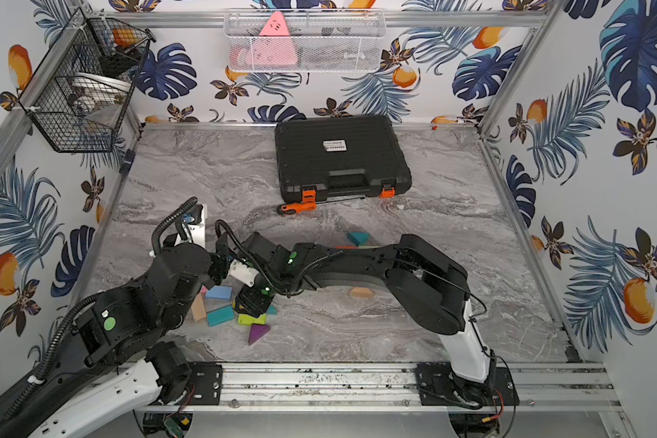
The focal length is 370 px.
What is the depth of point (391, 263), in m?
0.530
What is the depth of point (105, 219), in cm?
107.5
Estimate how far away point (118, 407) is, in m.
0.583
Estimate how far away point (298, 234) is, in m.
0.987
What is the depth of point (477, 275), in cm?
91.5
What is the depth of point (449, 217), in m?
1.027
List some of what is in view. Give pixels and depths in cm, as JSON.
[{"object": "aluminium base rail", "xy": [246, 386], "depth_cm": 77.1}, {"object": "black plastic tool case", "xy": [322, 156], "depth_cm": 108.5}, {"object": "black wire basket", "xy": [76, 100], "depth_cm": 84.9}, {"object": "black corner bracket", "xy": [130, 153], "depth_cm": 116.3}, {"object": "purple triangle block", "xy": [257, 331], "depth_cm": 81.6}]
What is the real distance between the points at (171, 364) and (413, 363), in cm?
50.8
